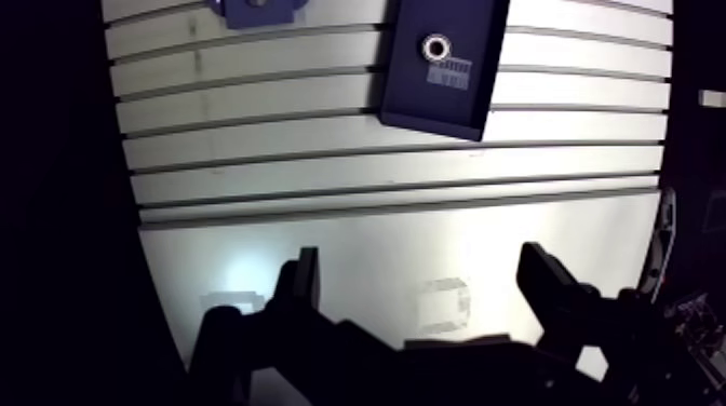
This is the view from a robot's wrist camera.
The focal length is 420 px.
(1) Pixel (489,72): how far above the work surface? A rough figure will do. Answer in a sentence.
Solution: Its height is 2 centimetres.
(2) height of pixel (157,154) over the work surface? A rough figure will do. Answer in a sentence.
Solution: Its height is 0 centimetres.
